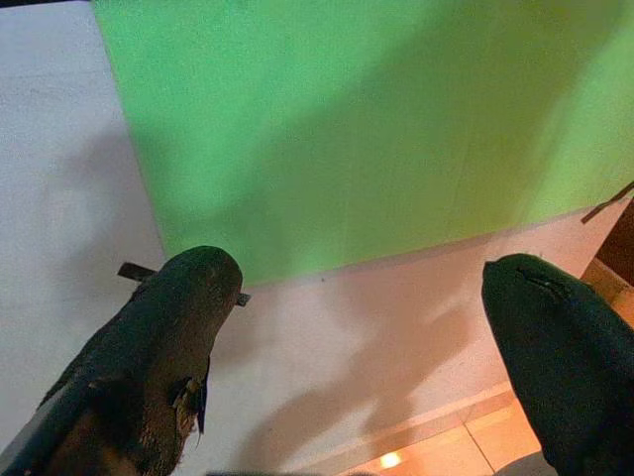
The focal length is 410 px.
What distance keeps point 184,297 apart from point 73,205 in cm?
26.7

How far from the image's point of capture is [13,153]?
255 millimetres

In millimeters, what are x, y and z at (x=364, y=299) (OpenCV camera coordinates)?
(51, 77, 493)

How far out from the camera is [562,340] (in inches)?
2.81

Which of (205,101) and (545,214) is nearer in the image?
(205,101)

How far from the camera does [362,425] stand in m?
0.788

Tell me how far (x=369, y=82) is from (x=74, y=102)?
0.665 ft

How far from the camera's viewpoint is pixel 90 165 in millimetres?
277

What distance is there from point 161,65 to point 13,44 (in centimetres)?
7.6

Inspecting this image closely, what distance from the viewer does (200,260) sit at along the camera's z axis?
0.087m

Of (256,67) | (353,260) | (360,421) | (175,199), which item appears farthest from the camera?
(360,421)

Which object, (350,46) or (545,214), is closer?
(350,46)

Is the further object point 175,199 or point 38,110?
point 175,199

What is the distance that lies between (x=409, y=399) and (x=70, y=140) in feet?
2.419

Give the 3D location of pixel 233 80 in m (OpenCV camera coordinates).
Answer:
(-0.060, -0.106, 0.274)

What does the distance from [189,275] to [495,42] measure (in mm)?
340

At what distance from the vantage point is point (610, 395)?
61 millimetres

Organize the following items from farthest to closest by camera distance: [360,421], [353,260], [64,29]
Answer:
[360,421] > [353,260] > [64,29]

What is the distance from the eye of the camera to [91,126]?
0.261 metres

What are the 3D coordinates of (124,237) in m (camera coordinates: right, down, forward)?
(-0.159, 0.001, 0.322)

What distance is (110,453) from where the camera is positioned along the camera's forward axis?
5.7 cm

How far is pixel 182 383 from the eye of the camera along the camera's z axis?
71 millimetres

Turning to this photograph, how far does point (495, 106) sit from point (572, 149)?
14.6 centimetres
